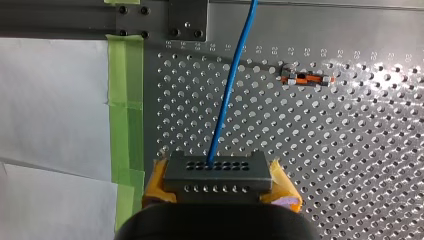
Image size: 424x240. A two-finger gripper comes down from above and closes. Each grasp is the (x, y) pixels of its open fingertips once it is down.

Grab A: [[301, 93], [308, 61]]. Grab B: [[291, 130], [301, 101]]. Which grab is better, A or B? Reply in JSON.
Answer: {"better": "A", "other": "misses"}

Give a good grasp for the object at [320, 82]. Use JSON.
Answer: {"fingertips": [[300, 95], [304, 58]]}

